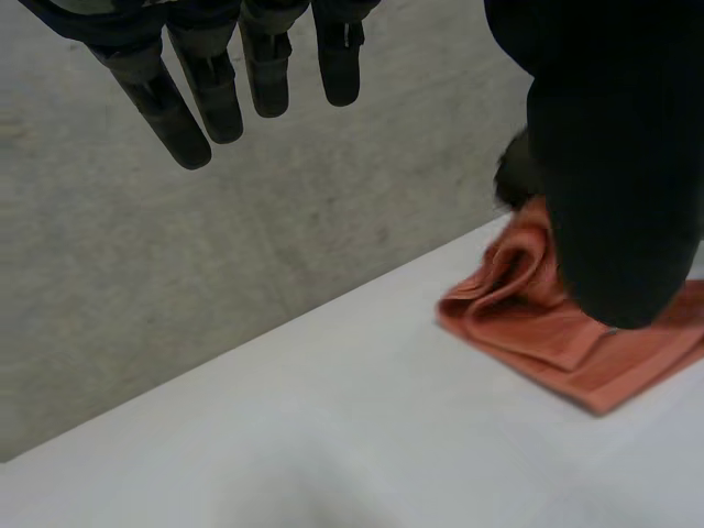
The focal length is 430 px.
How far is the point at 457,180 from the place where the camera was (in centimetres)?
87.6

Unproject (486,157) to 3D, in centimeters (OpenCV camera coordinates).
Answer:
(28.0, -23.0, 90.1)

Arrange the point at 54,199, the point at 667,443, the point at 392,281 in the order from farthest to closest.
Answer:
the point at 392,281 → the point at 54,199 → the point at 667,443

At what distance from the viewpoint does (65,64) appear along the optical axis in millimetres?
571

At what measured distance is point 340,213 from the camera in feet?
2.55

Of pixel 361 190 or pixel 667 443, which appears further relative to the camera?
pixel 361 190

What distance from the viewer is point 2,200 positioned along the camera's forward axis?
0.56 meters

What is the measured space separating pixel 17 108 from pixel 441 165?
0.68 metres

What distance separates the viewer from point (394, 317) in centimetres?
64.1

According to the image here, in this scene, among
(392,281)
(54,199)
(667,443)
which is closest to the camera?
(667,443)

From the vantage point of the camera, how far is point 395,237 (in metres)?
0.83

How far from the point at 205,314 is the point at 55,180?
11.08 inches

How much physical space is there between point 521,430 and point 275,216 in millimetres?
504

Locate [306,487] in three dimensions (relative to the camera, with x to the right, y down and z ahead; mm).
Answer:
(-43, 201, 393)

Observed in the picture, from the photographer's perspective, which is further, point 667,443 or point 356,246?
point 356,246

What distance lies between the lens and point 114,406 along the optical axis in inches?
26.02

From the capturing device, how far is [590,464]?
0.33m

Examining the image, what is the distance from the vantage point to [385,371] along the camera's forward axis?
524 mm

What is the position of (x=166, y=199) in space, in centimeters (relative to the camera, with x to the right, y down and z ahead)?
(-28.2, -10.3, 65.1)

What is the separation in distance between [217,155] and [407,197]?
356 millimetres

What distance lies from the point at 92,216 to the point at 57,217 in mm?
43

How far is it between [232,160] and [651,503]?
2.130 ft

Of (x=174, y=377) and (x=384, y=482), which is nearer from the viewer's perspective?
(x=384, y=482)
